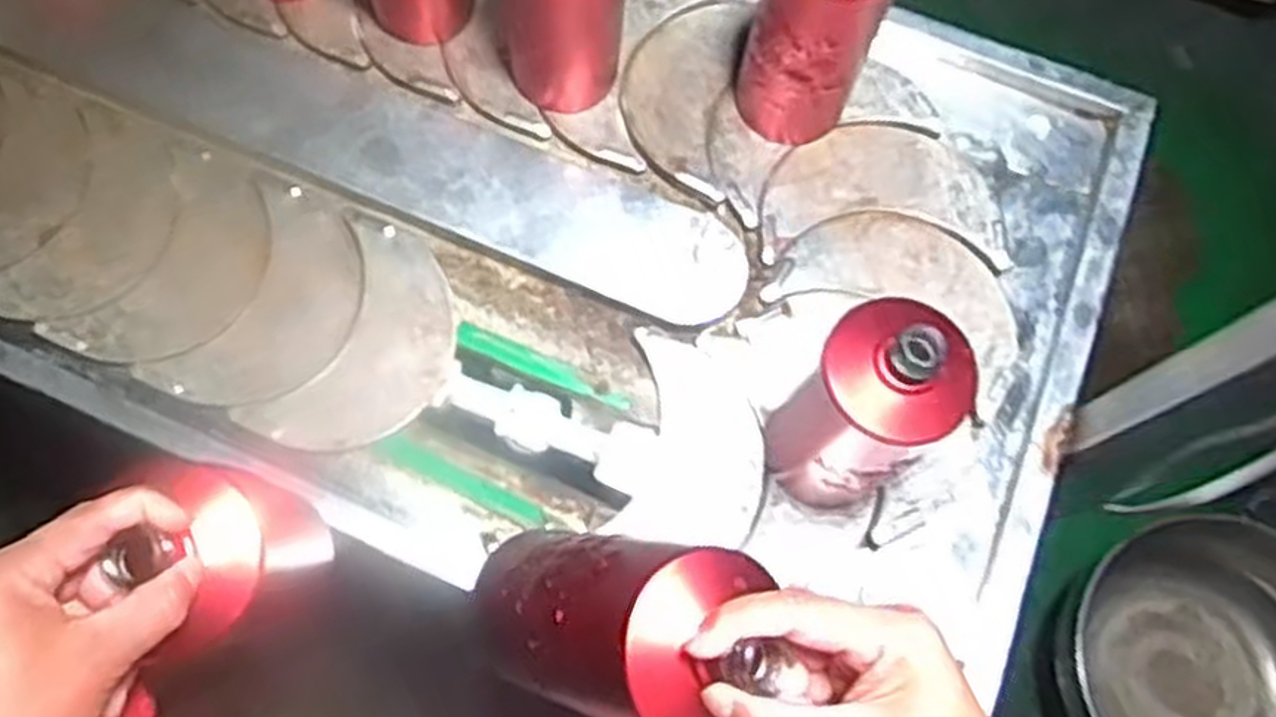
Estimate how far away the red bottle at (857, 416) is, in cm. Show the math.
Edges: (769, 474), (958, 326)
Actual span ≈ 14.4 cm
Apparent span = √((958 − 769)² + (474 − 326)²) = 240 px
Focal length ≈ 1120 px
Depth = focal length × actual span ÷ apparent span = 1120 × 14.4 ÷ 240 = 67.2 cm
